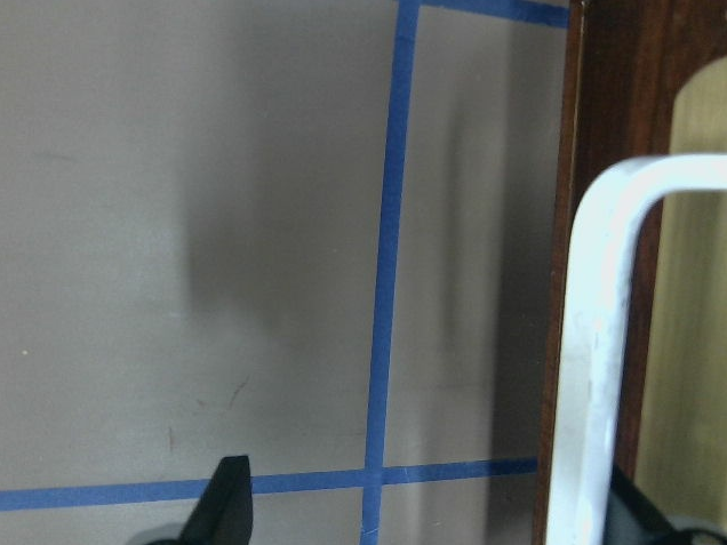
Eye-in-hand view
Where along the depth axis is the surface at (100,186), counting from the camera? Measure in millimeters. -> 229mm
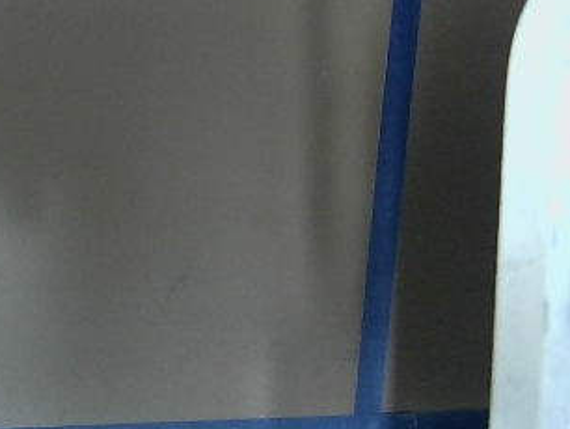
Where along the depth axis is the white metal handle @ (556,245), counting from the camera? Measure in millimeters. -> 141mm
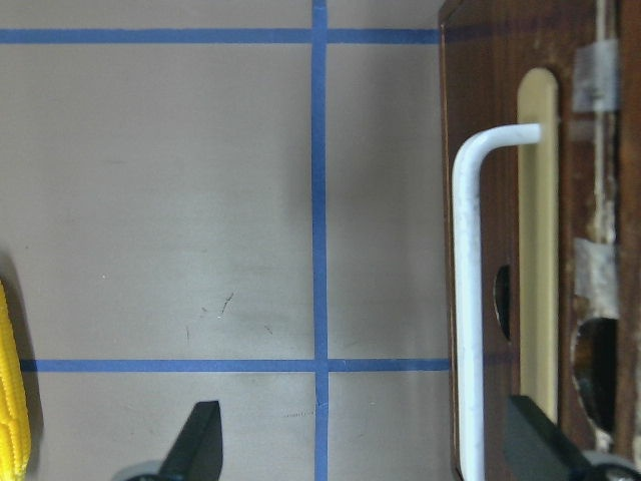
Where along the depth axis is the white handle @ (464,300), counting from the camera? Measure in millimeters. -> 191mm
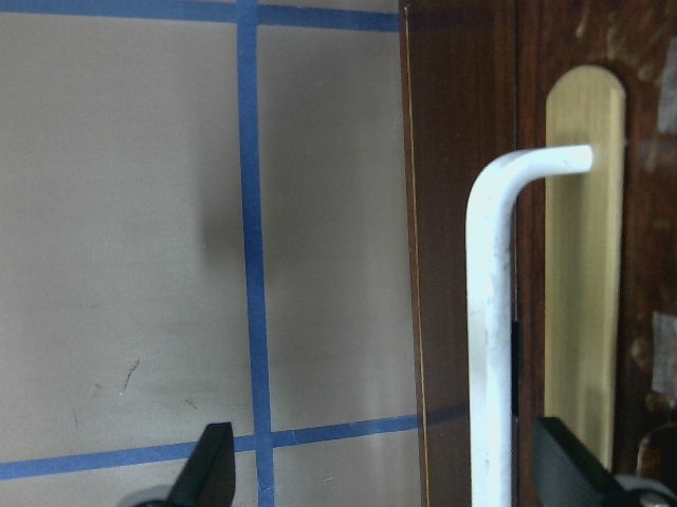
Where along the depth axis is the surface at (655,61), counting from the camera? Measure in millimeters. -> 114mm
